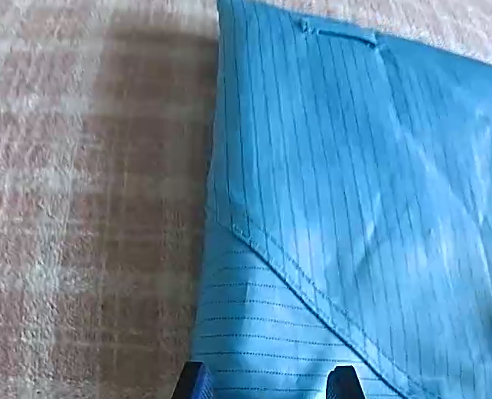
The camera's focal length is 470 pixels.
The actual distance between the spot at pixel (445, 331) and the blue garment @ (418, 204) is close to 1.9 inches.
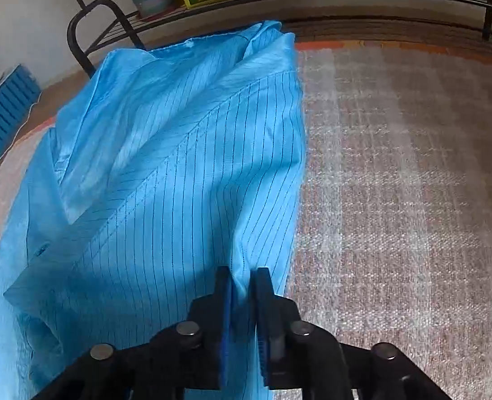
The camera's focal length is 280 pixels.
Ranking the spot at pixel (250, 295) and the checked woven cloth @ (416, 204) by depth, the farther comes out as the checked woven cloth @ (416, 204).
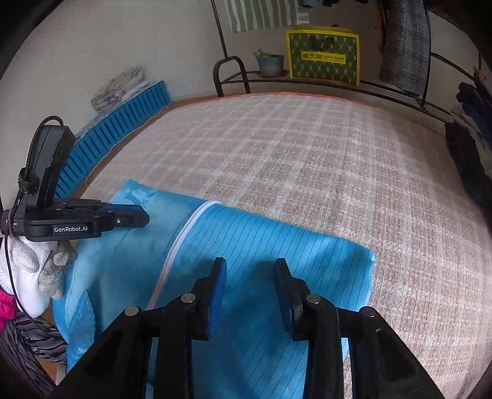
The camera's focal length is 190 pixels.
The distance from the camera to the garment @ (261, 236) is 5.3 inches.
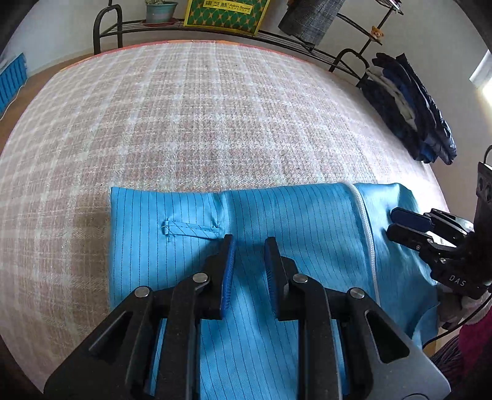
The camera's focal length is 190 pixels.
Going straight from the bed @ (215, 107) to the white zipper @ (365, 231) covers 7.8 inches.
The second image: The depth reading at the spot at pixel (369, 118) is 6.6 inches.
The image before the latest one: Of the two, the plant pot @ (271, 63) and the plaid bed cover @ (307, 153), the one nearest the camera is the plaid bed cover.
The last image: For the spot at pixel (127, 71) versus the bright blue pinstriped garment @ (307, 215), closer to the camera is the bright blue pinstriped garment @ (307, 215).
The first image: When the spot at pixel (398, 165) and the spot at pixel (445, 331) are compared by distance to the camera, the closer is the spot at pixel (445, 331).
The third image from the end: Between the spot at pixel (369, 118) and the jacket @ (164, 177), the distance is 5.3 inches.
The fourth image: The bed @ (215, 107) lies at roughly 7.6 inches from the camera.
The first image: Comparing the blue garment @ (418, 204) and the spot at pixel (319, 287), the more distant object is the blue garment @ (418, 204).
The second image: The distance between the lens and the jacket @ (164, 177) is 5.2 inches.
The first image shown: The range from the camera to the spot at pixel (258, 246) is 5.6 inches.
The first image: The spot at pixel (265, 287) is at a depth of 5.4 inches.
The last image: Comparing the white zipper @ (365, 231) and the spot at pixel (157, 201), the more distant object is the white zipper @ (365, 231).
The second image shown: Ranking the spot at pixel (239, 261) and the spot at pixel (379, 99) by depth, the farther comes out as the spot at pixel (379, 99).
